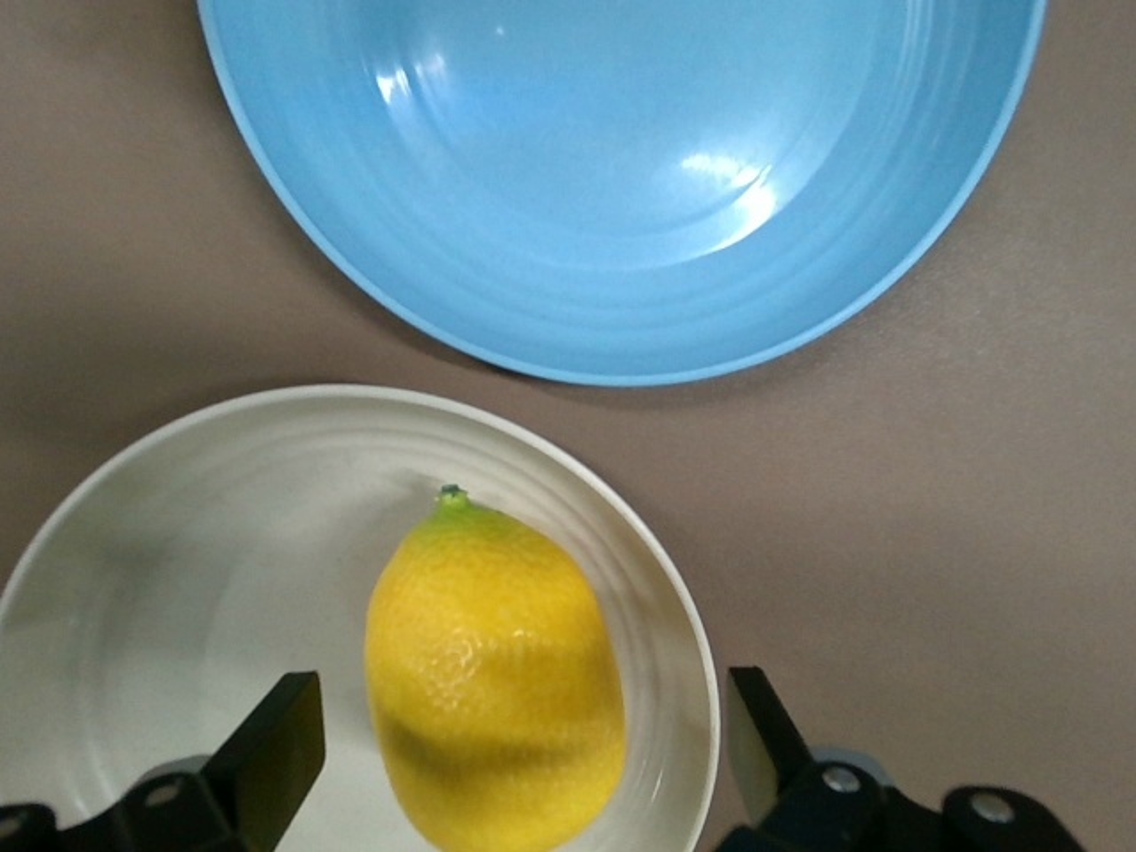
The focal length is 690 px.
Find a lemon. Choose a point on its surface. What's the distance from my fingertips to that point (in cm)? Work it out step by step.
Where the fingertips would meet: at (527, 678), depth ≈ 16.4 cm
Lemon: at (494, 680), depth ≈ 14.6 cm
Ahead = object depth - fingertip depth = 14.6 - 16.4 = -1.8 cm
Right of the fingertips ≈ -0.6 cm
Down from the fingertips ≈ -0.6 cm
Straight-line distance = √(ahead² + right² + down²) = √((-1.8)² + (-0.6)² + (-0.6)²) = 2.0 cm
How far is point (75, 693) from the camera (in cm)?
19.0
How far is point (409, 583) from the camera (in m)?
0.155
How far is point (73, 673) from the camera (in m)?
0.189
